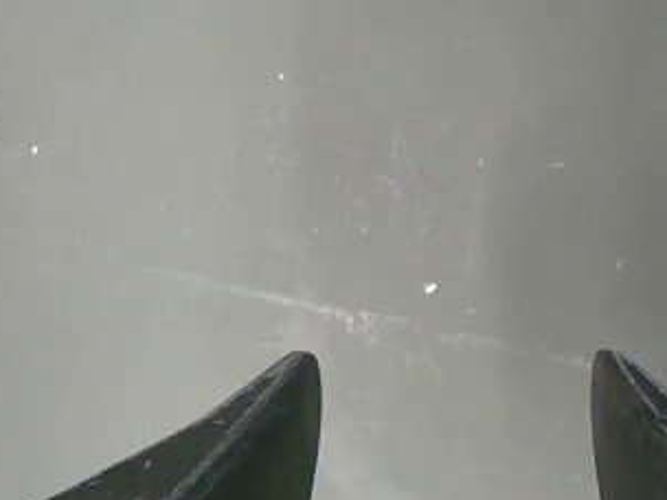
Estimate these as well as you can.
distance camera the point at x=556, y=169 7.6 inches.
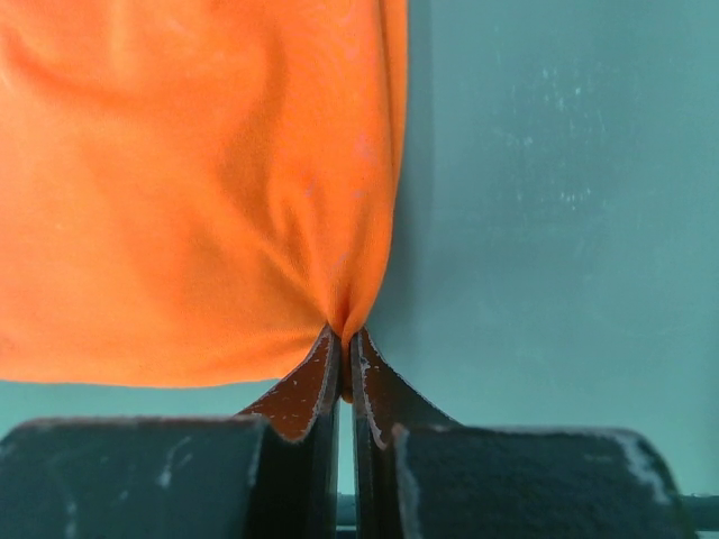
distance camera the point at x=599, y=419 5.9 inches.
